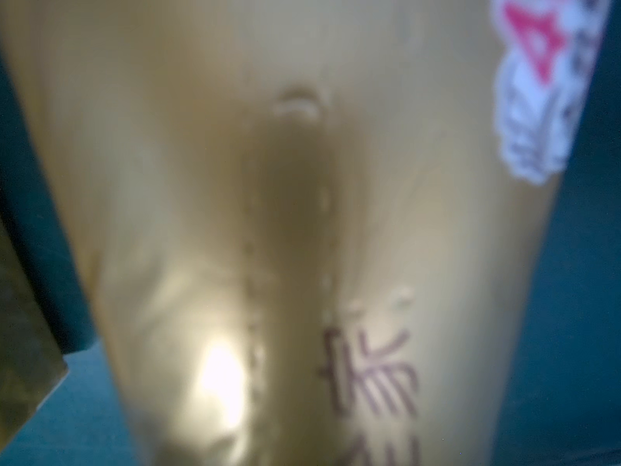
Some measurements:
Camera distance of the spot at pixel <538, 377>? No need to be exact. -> It's roughly 17 centimetres from the lens.
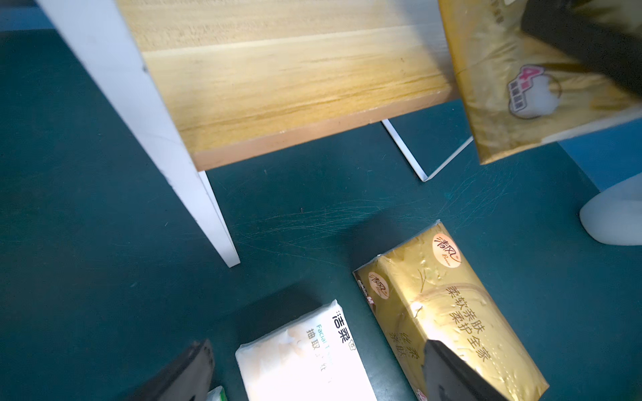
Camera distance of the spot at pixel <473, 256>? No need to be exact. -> It's roughly 29 centimetres from the lens.
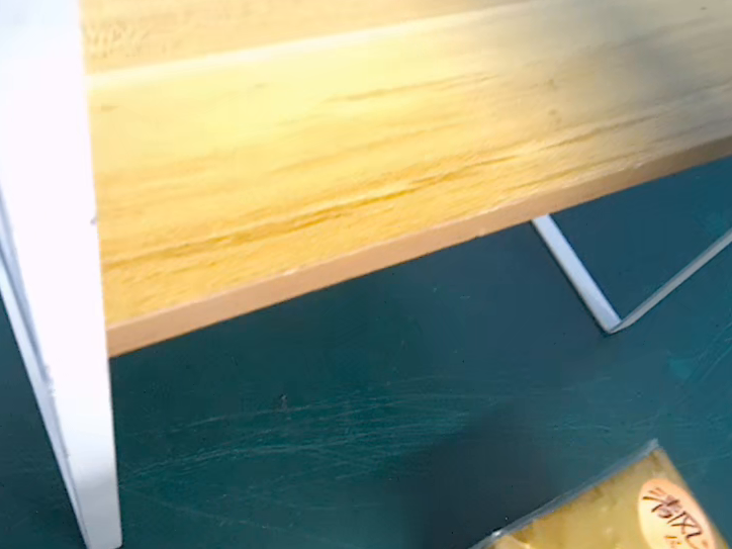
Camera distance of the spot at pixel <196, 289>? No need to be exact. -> It's roughly 12 centimetres from the lens.
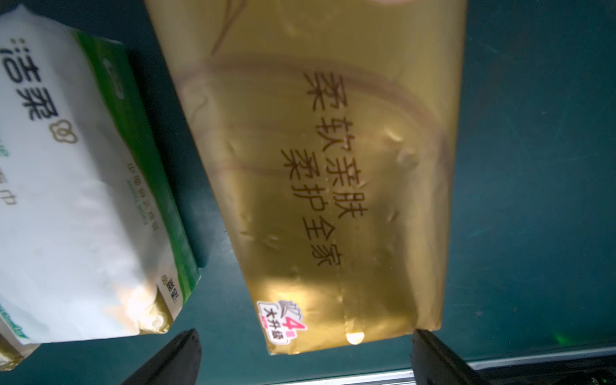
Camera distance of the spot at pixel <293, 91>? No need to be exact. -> It's roughly 7 centimetres from the lens.
